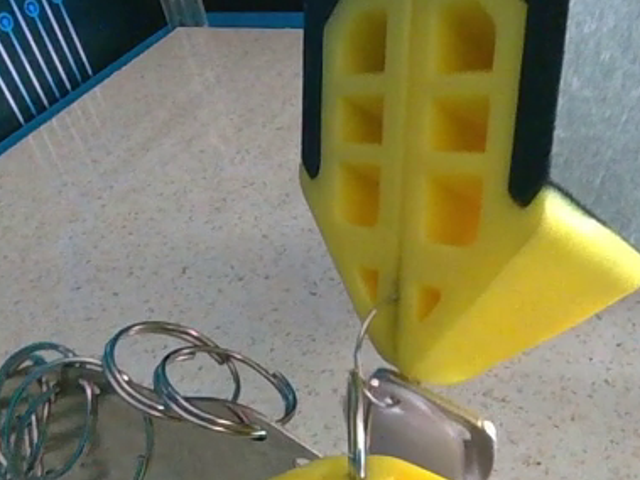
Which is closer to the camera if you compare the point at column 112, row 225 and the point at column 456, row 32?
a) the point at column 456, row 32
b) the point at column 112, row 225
a)
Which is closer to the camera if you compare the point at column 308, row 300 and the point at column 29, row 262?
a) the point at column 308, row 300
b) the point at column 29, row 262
a)
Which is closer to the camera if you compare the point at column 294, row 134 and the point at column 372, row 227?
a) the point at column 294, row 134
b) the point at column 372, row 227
b)
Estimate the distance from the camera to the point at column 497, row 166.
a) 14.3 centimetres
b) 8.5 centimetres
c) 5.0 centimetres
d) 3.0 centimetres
b)
